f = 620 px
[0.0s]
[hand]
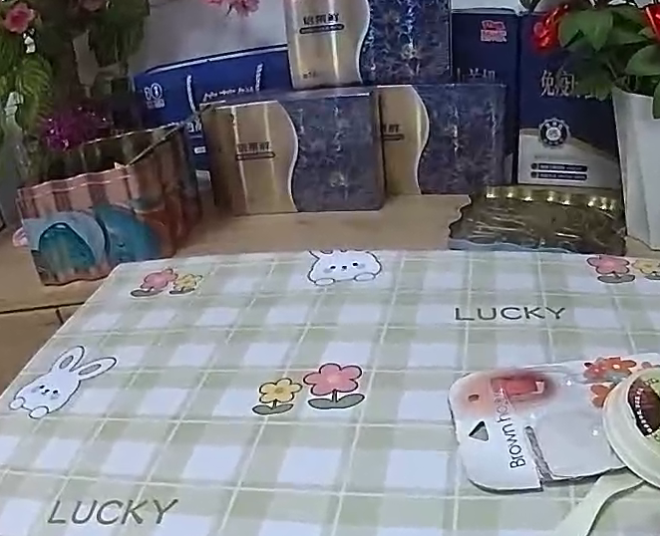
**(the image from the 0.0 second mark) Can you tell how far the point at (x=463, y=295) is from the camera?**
52.6 cm

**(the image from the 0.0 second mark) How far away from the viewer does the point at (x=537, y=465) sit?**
32.1 cm

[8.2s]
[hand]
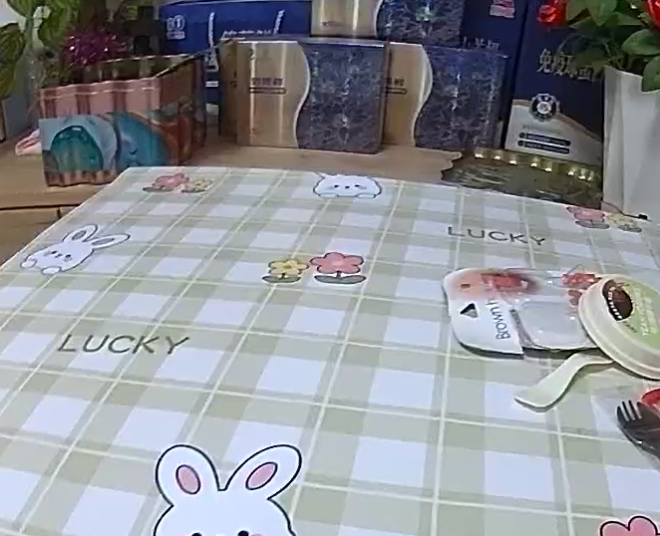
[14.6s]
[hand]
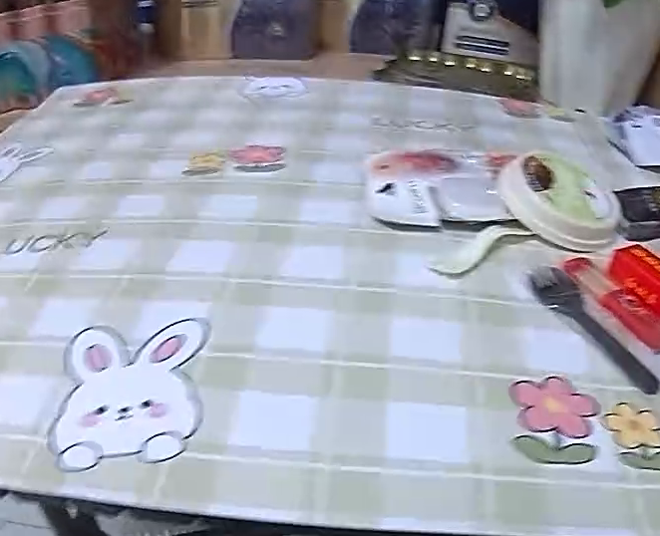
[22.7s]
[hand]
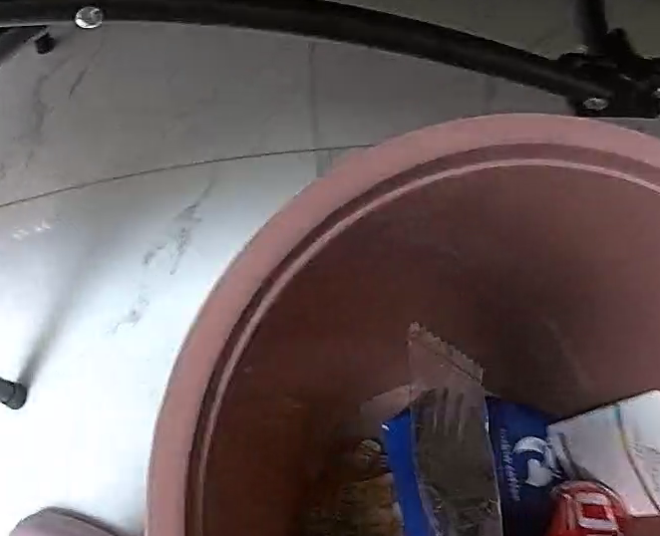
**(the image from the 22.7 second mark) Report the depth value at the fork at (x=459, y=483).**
12.9 cm

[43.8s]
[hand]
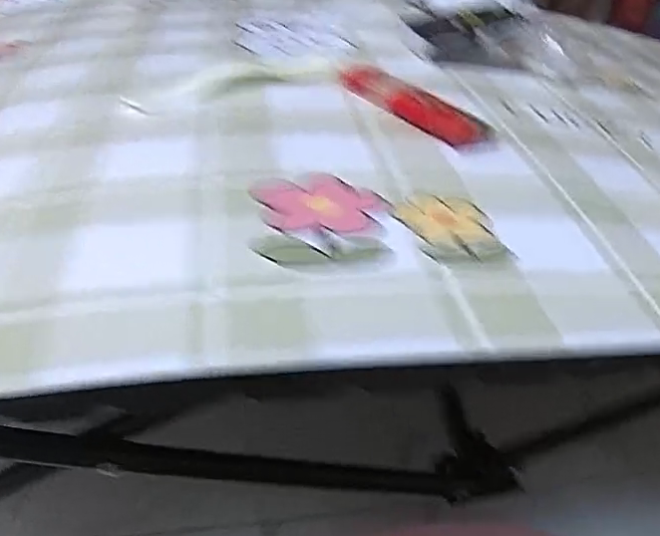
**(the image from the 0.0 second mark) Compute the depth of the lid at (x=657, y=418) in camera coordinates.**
30.6 cm

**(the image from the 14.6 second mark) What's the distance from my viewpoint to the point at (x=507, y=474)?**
22.8 cm

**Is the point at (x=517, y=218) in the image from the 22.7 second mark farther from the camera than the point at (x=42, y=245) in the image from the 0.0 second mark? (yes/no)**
no

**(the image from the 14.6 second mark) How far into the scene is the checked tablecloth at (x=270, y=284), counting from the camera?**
33.6 cm

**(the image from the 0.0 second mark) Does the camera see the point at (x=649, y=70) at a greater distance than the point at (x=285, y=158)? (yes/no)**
no

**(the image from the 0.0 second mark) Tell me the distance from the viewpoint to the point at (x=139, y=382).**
47.1 cm

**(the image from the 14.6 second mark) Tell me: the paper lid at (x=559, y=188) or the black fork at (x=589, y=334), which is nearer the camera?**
the black fork

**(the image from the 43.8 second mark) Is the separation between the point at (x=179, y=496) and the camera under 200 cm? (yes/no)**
yes

